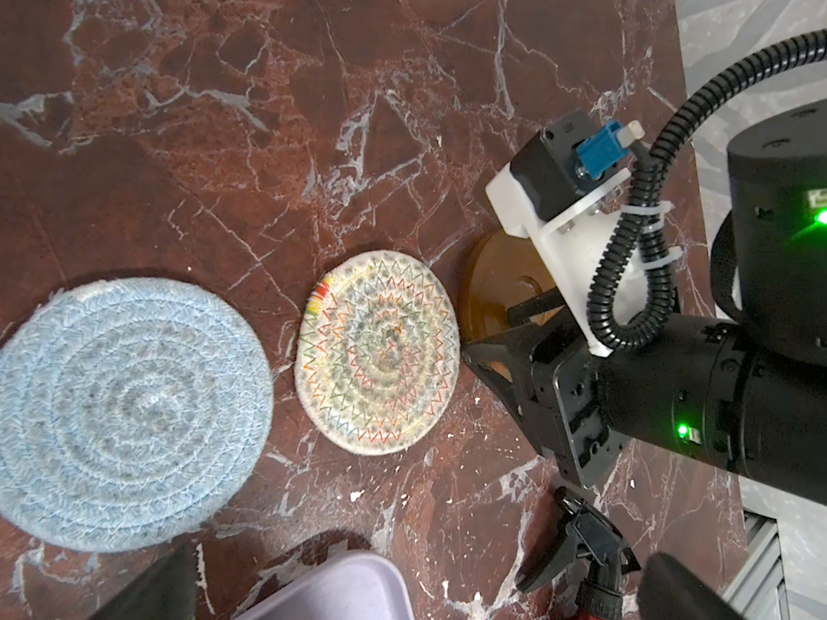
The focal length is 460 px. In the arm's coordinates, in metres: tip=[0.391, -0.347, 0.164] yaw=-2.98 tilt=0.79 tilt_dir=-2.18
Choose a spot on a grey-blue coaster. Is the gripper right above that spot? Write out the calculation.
Grey-blue coaster: at (116, 411)
Where the gripper would land: (228, 455)
Error right in the picture: about -0.043 m
Error up in the picture: about 0.022 m
Picture right, in the arm's axes = (cos(yaw), sin(yaw)) = (cos(-2.98), sin(-2.98)) = (-0.987, -0.161)
Picture up, in the arm's axes = (-sin(yaw), cos(yaw)) = (0.161, -0.987)
Move = error right * picture right + error up * picture up = -0.043 * (-0.987, -0.161) + 0.022 * (0.161, -0.987) = (0.046, -0.015) m
Goal = tip + move = (0.391, -0.347) + (0.046, -0.015) = (0.437, -0.362) m
Length of the move = sqrt(0.046^2 + (-0.015)^2) = 0.048 m
Lined up (within 0.02 m)? 0.048 >= 0.02, so no
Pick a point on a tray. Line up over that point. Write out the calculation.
Tray: at (350, 594)
Where the gripper would land: (228, 455)
Error right in the picture: about 0.066 m
Error up in the picture: about -0.077 m
Picture right, in the arm's axes = (cos(yaw), sin(yaw)) = (cos(-2.98), sin(-2.98)) = (-0.987, -0.161)
Picture up, in the arm's axes = (-sin(yaw), cos(yaw)) = (0.161, -0.987)
Move = error right * picture right + error up * picture up = 0.066 * (-0.987, -0.161) + (-0.077) * (0.161, -0.987) = (-0.078, 0.065) m
Goal = tip + move = (0.391, -0.347) + (-0.078, 0.065) = (0.313, -0.282) m
Length of the move = sqrt((-0.078)^2 + 0.065^2) = 0.102 m
Lined up before moving (within 0.02 m)? 0.102 >= 0.02, so no
